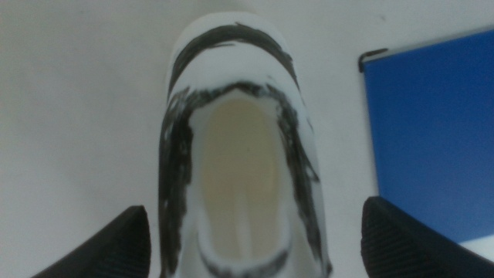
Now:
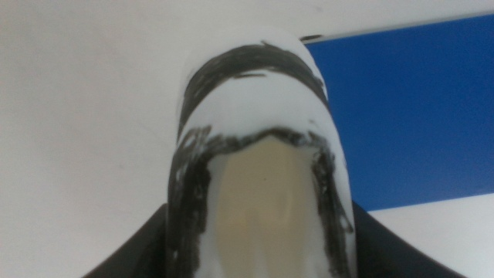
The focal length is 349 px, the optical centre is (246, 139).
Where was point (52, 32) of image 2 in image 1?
[51, 69]
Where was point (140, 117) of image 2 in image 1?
hidden
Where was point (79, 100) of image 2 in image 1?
[93, 147]
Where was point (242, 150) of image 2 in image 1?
moved
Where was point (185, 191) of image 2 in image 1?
on the gripper
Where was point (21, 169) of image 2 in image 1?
[31, 234]
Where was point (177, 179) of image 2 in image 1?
on the gripper
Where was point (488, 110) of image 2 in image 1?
out of view
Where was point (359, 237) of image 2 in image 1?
on the gripper
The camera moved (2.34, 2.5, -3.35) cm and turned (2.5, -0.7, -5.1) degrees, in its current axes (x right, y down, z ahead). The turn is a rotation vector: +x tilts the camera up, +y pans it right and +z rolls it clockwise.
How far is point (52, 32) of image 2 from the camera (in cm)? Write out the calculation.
Match in image 1: (51, 69)
Lens distortion: small
Without the rotation = (51, 69) rotated by (-2.5, 0.7, 5.1) degrees = (64, 69)
Shift in y = 69 - 32 = 37 px
Pixels from centre = 69 - 139 = -70 px
Depth = (focal length * move down - pixels from centre * move ahead) / shift = (349 * 2.5 - (-70) * (-3.35)) / 37 = (872.5 - 234.5) / 37 = 638 / 37 = 17.2 cm
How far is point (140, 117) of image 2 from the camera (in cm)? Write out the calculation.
Match in image 1: hidden, so can't triangulate
Depth by eye ~ 18.8 cm
